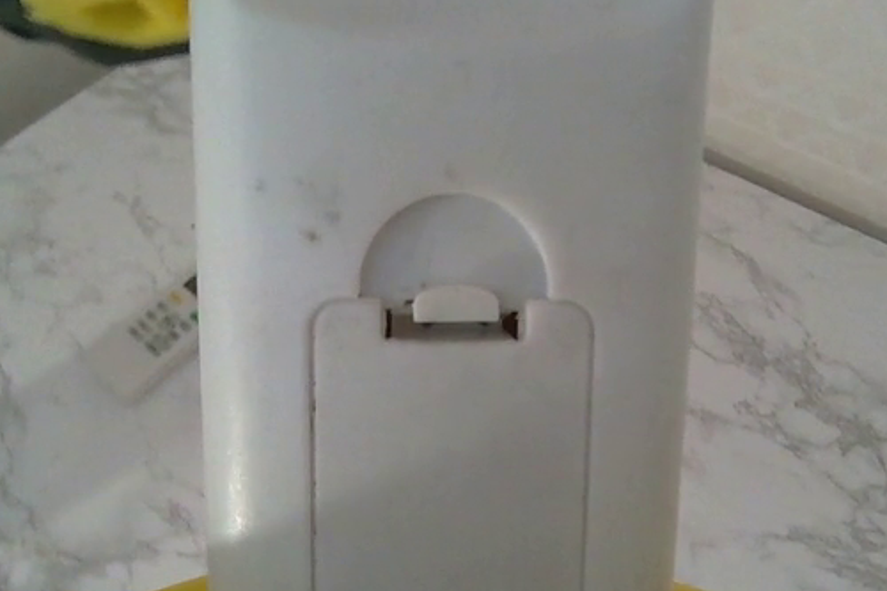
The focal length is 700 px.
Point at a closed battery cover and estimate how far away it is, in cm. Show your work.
Position in the image: (451, 533)
Opposite edges: (313, 530), (584, 530)
Apparent span = 584 - 313 = 271 px
Actual span: about 2.5 cm
Distance from the camera = focal length * actual span / apparent span = 700 * 2.5 / 271 = 6.5 cm
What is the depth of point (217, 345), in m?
0.06
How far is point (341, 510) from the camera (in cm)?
6.4
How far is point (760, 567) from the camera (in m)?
0.42
